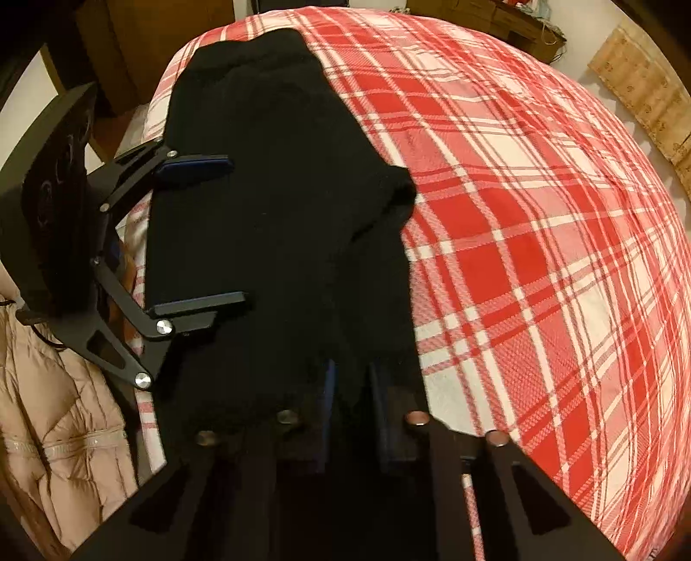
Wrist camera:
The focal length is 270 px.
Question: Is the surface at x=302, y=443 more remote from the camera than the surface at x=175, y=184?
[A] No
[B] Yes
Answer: [A] No

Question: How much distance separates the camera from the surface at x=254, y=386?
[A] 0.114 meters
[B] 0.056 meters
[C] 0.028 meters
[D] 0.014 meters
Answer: [A] 0.114 meters

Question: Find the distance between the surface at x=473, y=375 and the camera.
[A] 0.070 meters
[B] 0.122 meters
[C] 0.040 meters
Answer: [B] 0.122 meters

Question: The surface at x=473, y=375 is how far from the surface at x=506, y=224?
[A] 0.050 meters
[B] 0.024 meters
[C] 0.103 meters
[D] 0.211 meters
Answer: [C] 0.103 meters

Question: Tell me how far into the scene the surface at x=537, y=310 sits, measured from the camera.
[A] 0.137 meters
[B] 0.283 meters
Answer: [A] 0.137 meters

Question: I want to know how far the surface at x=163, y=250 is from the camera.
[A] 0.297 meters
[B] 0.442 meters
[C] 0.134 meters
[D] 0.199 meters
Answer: [C] 0.134 meters

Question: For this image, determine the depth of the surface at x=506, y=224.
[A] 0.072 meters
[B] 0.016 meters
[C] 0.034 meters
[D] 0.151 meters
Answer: [D] 0.151 meters

